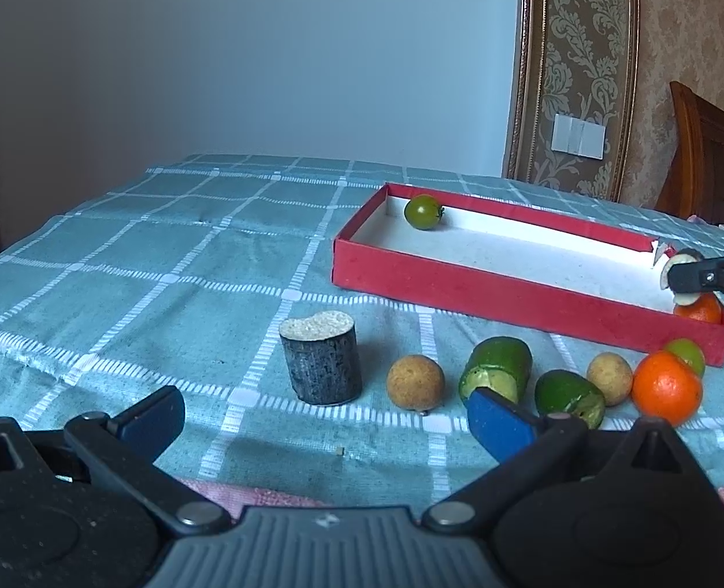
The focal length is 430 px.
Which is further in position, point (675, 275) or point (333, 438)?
point (675, 275)

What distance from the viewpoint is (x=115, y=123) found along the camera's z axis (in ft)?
2.521

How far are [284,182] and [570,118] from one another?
75.1 centimetres

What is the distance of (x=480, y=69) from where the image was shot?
85.5cm

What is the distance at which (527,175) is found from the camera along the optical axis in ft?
3.076

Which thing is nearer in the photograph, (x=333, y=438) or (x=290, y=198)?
(x=333, y=438)

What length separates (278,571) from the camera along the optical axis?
4.8 cm

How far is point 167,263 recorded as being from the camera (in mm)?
309

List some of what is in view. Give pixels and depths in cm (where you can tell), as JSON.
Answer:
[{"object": "orange", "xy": [665, 387], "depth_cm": 17.8}, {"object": "brown longan", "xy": [415, 379], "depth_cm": 18.8}, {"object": "green fruit", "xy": [686, 354]}, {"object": "teal checked cloth", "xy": [107, 278], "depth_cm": 27.8}]

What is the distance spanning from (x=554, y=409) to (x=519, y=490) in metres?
0.124

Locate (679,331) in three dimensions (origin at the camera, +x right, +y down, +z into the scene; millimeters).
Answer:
(222, 27, 239)

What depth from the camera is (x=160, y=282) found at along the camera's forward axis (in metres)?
0.283

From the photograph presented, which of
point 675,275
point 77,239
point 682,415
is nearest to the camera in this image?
point 682,415

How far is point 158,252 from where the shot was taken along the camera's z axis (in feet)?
1.060

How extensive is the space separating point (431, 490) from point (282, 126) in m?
0.846

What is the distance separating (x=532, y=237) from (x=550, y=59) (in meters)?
0.677

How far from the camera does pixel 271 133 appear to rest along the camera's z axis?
859mm

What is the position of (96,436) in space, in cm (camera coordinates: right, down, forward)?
(-5.7, 3.2, 7.7)
